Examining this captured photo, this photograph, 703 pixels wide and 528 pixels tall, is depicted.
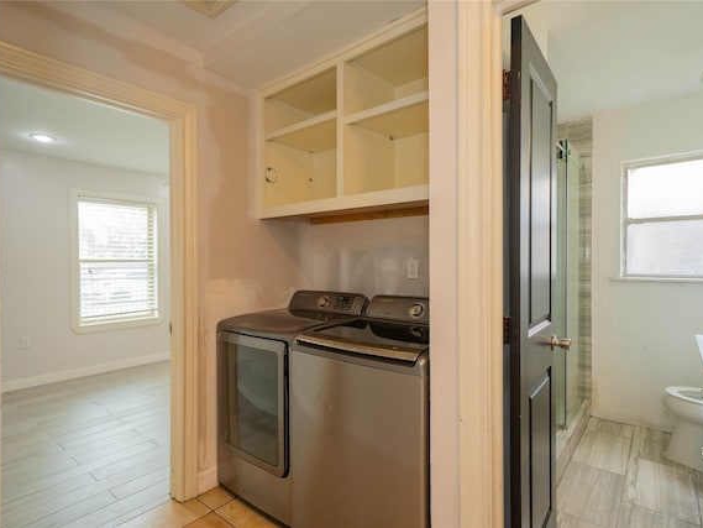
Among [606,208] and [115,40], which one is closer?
[115,40]

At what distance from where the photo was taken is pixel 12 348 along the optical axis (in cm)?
367

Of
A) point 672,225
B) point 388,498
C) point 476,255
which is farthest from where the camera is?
point 672,225

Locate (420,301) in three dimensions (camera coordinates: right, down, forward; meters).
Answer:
(0.35, 0.19, 1.85)

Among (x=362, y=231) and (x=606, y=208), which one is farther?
(x=606, y=208)

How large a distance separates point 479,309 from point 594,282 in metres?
2.51

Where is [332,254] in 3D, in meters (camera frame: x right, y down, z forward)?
(-0.13, -0.07, 2.44)

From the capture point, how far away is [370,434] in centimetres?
140

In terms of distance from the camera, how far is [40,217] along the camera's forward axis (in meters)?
3.85

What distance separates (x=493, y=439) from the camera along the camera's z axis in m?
1.16

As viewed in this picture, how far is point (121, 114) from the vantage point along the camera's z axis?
2821 mm

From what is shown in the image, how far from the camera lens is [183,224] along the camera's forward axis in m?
1.91

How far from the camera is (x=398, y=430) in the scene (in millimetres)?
1321

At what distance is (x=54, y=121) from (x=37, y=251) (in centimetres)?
167

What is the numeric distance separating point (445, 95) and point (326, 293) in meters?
1.38

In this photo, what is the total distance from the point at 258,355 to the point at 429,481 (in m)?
0.98

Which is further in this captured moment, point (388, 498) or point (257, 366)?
point (257, 366)

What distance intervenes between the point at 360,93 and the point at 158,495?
95.7 inches

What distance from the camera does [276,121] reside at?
2.30m

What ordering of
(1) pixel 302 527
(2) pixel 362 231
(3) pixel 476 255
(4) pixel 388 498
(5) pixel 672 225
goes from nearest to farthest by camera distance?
(3) pixel 476 255, (4) pixel 388 498, (1) pixel 302 527, (2) pixel 362 231, (5) pixel 672 225

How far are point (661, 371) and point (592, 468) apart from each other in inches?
42.6

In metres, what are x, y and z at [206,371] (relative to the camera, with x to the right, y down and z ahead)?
(-0.81, 0.60, 2.03)

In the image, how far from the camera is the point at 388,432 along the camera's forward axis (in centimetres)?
135
